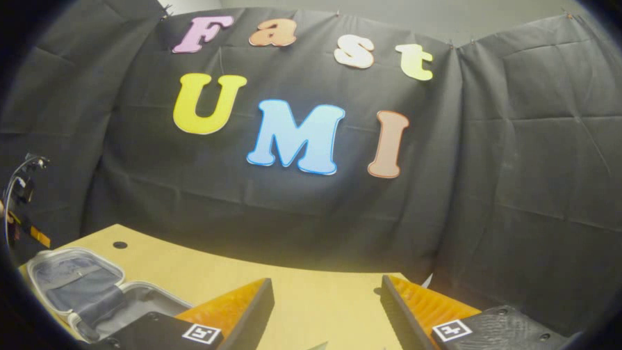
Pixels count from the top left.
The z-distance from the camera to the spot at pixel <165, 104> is 0.819 m.
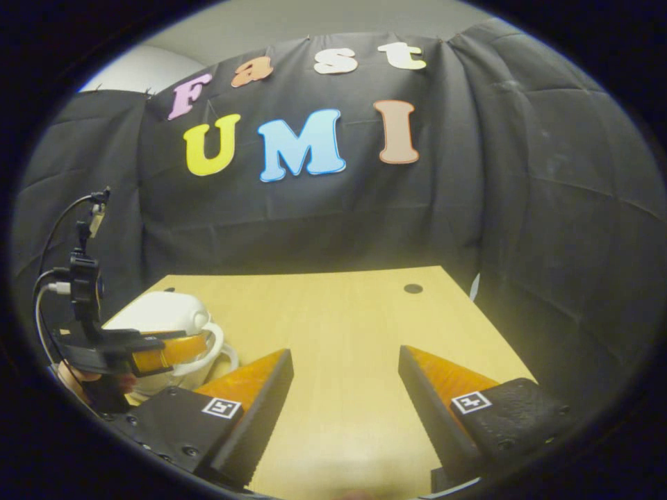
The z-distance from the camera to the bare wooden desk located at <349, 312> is 0.529 m.
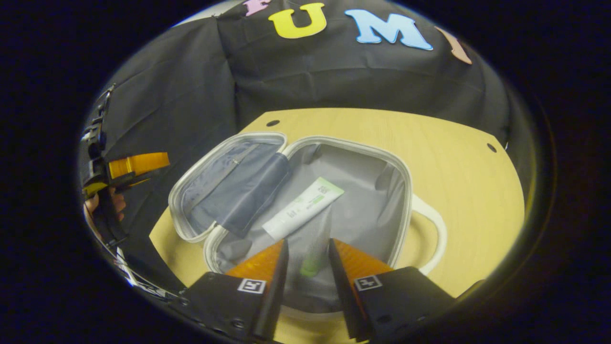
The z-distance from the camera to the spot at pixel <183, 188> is 0.291 m.
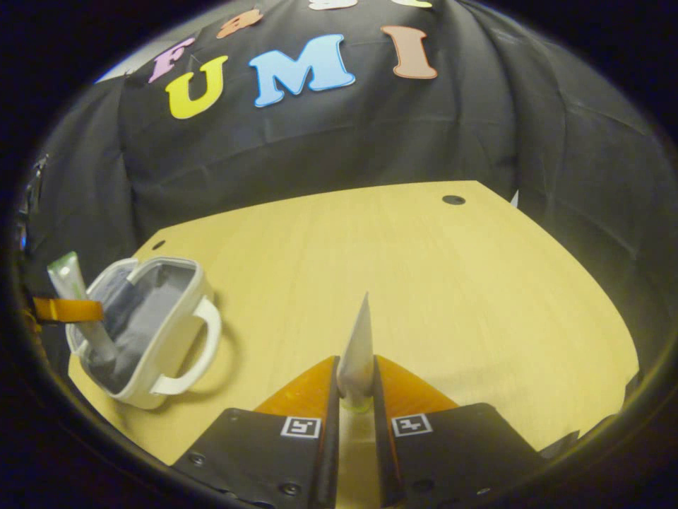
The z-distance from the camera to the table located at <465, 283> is 0.282 m.
